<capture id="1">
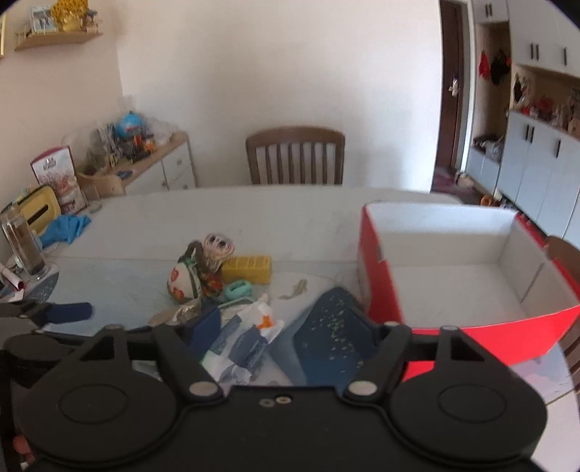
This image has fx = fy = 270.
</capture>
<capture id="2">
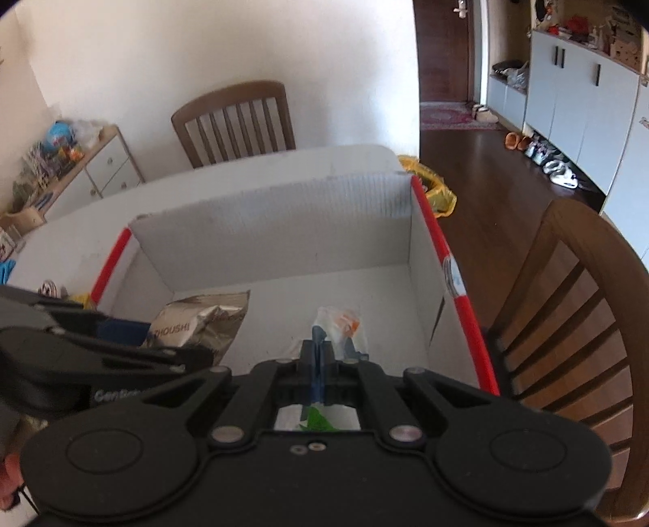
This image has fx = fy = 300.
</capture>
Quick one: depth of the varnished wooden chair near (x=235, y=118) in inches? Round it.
~41 in.
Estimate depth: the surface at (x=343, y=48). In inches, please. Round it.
~35 in.
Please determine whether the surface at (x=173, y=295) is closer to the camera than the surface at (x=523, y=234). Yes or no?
Yes.
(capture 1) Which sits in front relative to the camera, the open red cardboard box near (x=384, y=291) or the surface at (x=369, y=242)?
The open red cardboard box near (x=384, y=291).
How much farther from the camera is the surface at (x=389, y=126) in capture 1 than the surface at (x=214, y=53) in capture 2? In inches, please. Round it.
12 in.
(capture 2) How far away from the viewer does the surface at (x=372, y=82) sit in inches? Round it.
~39 in.
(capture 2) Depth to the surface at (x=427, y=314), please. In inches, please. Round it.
~9 in.
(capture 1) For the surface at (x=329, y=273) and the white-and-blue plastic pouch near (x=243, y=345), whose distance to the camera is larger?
The surface at (x=329, y=273).
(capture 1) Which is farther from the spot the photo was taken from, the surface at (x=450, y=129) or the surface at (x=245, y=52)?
The surface at (x=450, y=129).
